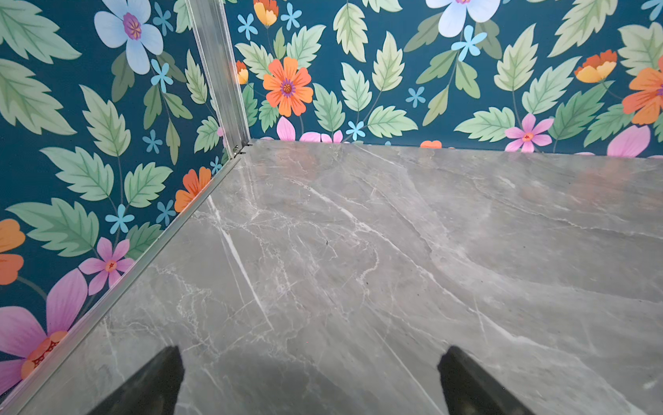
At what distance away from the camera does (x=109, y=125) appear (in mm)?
281

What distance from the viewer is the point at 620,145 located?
15.96 inches

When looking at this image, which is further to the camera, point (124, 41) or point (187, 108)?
point (187, 108)

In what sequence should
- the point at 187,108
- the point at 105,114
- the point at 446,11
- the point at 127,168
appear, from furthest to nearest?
the point at 187,108, the point at 446,11, the point at 127,168, the point at 105,114

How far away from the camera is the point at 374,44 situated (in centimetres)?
39.1

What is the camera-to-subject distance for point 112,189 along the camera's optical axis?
290 mm

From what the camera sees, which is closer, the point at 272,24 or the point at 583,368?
the point at 583,368

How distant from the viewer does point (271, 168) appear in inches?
15.25

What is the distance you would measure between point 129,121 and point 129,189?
77 millimetres

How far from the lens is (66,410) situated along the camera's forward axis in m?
0.161

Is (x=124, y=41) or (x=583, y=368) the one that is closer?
(x=583, y=368)

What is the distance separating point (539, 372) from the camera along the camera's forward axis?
7.13 inches

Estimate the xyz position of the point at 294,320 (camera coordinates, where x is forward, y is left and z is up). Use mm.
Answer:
(208, 30, -84)

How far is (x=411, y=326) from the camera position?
20.4cm

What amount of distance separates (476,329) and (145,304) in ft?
0.888

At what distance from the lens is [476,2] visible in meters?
0.349

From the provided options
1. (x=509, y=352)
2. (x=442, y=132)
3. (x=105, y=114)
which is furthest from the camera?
(x=442, y=132)

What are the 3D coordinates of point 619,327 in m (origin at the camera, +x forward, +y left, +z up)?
(0.204, -0.204, -0.080)

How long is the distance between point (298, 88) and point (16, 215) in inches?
14.67

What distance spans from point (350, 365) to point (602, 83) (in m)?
0.461

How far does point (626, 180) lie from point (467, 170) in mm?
168

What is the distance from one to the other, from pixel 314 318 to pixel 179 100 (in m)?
0.355

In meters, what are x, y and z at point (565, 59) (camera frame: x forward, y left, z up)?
(0.366, -0.299, 0.177)
